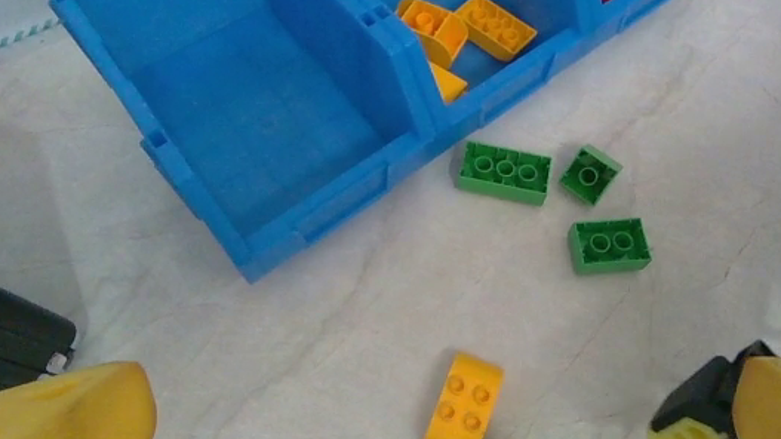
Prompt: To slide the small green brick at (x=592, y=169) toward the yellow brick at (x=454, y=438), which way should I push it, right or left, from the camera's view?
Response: left

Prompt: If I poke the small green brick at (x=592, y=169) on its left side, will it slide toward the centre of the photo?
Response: no

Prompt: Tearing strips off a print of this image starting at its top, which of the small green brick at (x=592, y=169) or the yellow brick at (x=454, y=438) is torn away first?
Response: the small green brick

